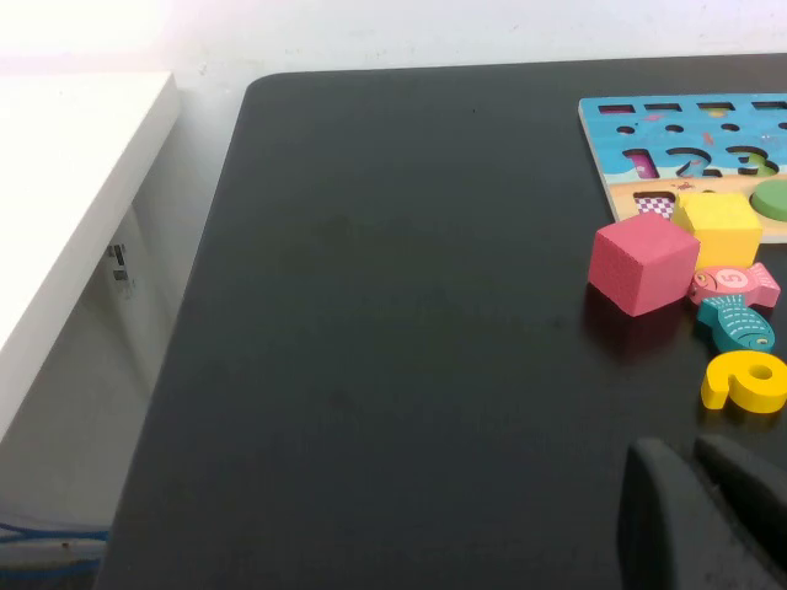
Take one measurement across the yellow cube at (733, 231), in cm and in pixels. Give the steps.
Physical size ≈ 3.7 cm
Edges: (689, 231), (761, 231)
Apparent size = 761 - 689 = 72 px
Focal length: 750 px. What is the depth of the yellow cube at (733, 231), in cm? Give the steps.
Depth = focal length × physical size / apparent size = 750 × 3.7 / 72 = 38.5 cm
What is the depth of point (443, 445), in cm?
32.8
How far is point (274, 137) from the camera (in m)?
0.560
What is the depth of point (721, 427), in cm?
33.4
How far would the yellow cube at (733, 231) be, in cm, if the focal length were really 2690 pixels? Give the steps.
Depth = focal length × physical size / apparent size = 2690 × 3.7 / 72 = 138.2 cm
